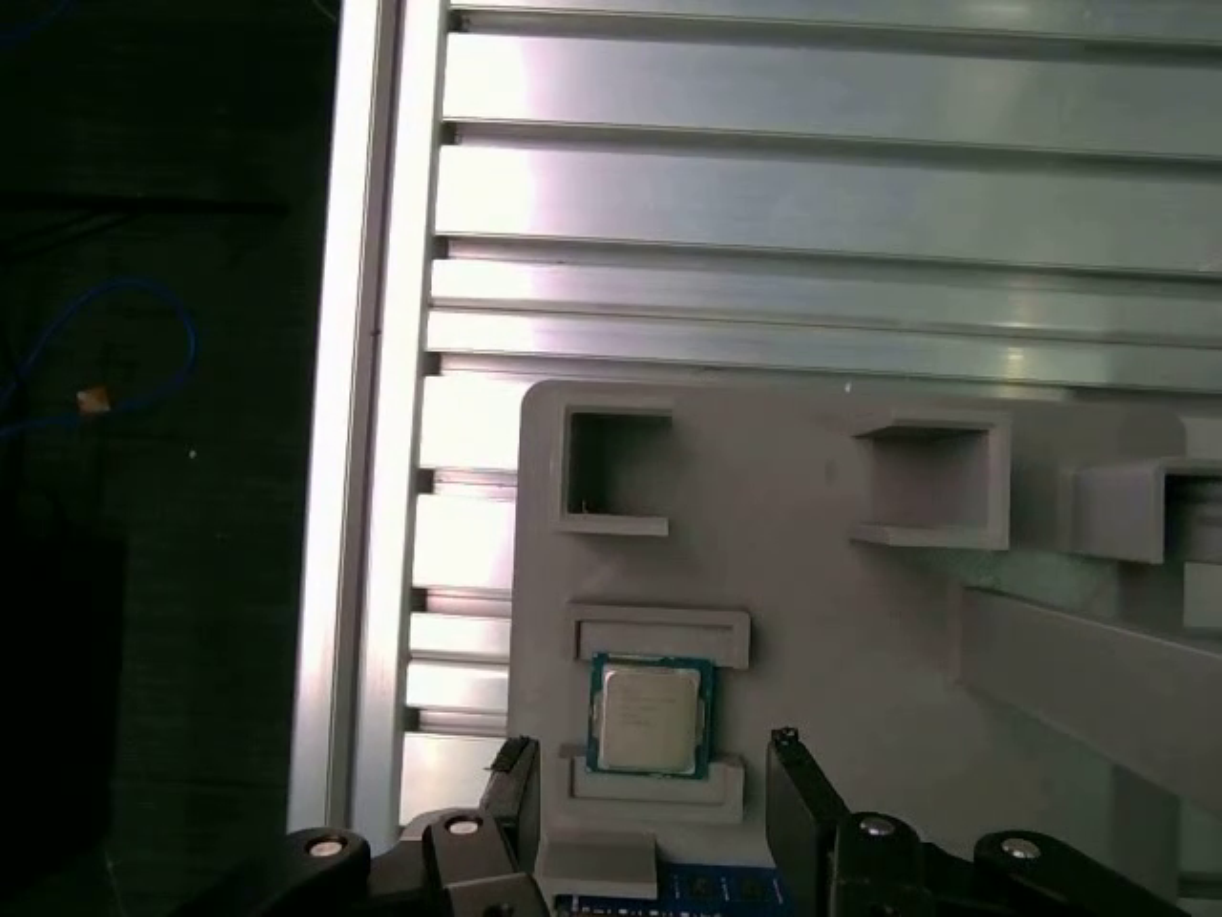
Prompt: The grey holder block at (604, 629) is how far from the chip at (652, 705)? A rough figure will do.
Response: 3 cm

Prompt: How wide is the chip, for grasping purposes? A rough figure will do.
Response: 4 cm

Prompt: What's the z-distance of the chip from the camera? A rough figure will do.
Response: 23 cm

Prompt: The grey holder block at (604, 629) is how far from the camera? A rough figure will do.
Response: 24 cm

